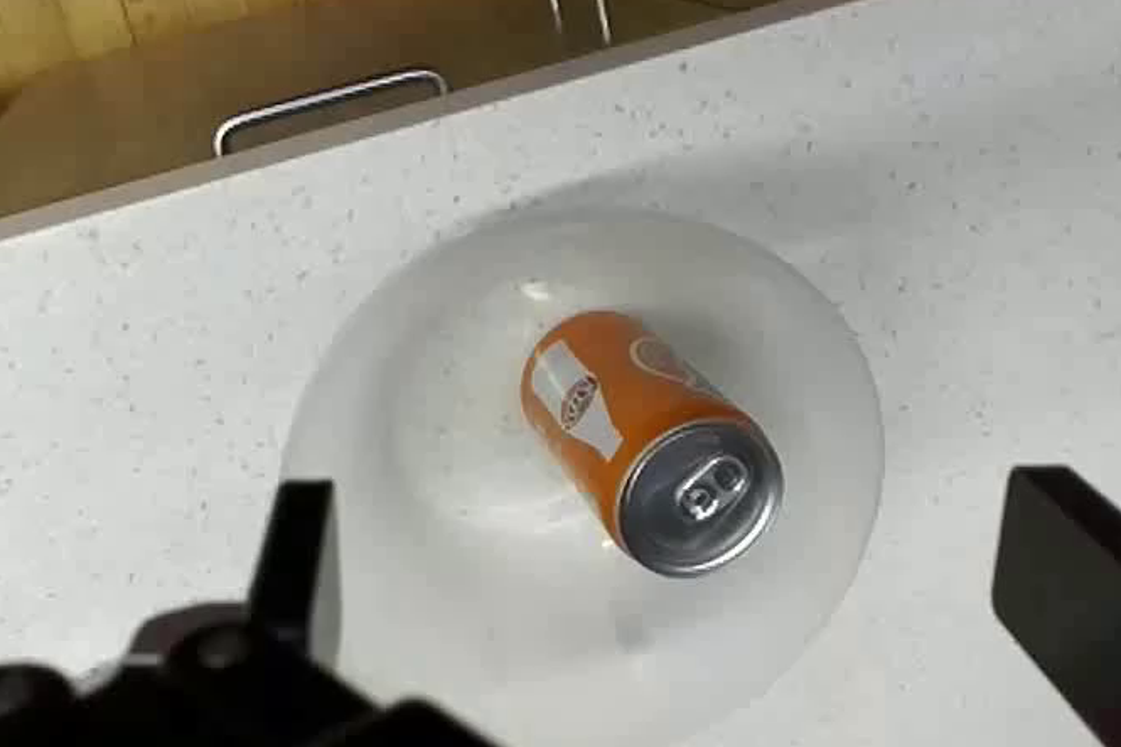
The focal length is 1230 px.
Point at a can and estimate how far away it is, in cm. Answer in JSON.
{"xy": [663, 451], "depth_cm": 36.3}
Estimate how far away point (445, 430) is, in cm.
46.7
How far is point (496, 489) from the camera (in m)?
0.481
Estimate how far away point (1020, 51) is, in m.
0.451
